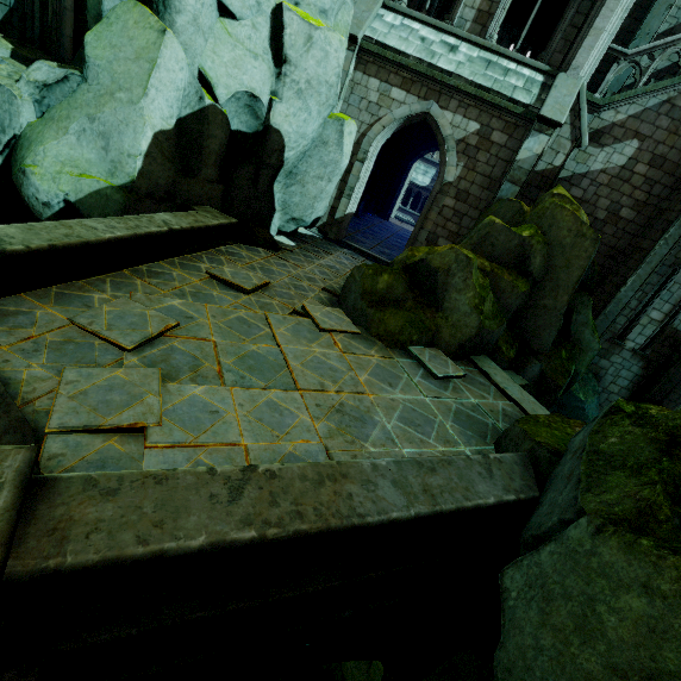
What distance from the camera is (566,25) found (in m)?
11.7

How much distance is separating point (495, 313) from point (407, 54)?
9.00 m

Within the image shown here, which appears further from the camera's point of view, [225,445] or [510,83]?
[510,83]

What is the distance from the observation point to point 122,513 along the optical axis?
2.66 meters

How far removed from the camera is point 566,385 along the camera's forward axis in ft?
36.7

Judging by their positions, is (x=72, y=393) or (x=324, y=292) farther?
(x=324, y=292)

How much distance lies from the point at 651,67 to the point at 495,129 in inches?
191

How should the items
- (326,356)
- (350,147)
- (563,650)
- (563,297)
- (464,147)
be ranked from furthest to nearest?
(464,147), (350,147), (563,297), (326,356), (563,650)

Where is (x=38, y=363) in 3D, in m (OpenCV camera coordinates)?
(-3.55, 0.28, 4.49)

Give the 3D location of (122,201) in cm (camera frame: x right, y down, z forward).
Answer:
(-467, -295, 828)

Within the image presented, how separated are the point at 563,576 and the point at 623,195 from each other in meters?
14.8

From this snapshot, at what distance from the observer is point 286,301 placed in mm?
8611

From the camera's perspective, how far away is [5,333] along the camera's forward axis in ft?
15.3

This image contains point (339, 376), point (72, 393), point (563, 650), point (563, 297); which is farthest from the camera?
point (563, 297)

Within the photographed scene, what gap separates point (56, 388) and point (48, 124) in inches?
290

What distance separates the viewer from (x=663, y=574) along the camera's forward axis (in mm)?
2564

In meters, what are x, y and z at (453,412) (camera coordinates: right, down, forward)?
(2.09, 1.35, 7.03)

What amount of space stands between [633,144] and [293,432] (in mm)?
15067

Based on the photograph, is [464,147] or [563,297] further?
[464,147]

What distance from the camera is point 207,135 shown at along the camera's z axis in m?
9.34

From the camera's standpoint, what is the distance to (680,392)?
1402cm

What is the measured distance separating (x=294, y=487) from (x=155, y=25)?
967cm

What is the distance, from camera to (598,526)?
10.0 feet
